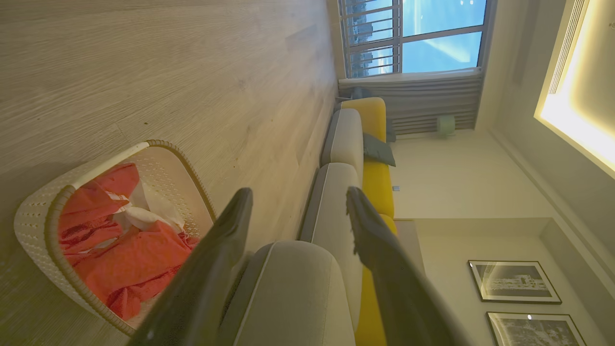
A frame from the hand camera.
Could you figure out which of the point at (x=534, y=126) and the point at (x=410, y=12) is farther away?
The point at (x=410, y=12).
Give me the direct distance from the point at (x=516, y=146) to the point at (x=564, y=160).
0.81 metres.
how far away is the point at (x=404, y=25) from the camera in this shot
3.68 metres.
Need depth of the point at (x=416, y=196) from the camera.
2.88 metres.
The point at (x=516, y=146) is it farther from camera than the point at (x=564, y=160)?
Yes.
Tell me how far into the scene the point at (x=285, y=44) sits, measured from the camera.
1.48 metres.
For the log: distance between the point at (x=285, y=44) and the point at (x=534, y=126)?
3.35 metres.
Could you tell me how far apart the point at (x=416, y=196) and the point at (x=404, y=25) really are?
2.75 metres.
